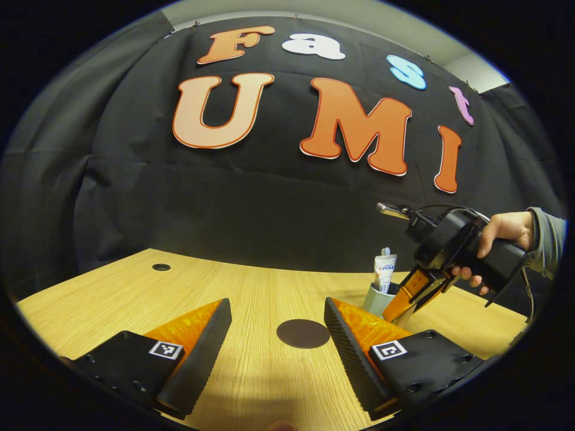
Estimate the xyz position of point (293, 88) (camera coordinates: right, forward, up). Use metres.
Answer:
(0.025, 0.463, 0.440)

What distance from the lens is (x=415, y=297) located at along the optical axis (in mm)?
213

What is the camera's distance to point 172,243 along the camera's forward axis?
554mm

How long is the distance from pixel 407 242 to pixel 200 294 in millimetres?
714

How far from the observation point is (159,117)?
1.491 feet

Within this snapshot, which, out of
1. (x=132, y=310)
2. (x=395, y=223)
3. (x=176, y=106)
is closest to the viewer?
(x=132, y=310)

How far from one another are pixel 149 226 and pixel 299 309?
552mm

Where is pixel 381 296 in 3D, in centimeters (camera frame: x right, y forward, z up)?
(18.5, 31.0, -17.7)

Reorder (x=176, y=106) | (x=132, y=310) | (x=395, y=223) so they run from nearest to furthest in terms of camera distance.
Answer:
(x=132, y=310) < (x=176, y=106) < (x=395, y=223)

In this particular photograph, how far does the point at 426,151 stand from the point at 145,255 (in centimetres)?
108.8

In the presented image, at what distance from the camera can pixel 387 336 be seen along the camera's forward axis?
7.8cm

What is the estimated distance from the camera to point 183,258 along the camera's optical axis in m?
0.552

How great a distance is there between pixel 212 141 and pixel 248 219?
0.284 meters

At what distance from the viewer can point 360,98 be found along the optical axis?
48.0 cm

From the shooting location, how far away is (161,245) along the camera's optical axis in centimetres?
55.0

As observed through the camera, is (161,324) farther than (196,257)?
No

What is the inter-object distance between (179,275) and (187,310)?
179 millimetres

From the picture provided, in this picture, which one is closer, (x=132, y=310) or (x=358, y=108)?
(x=132, y=310)

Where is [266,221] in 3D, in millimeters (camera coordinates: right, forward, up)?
(-61, 567, -21)

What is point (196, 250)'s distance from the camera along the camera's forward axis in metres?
0.568

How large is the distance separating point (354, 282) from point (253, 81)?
788 mm

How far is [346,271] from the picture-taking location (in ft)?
2.050
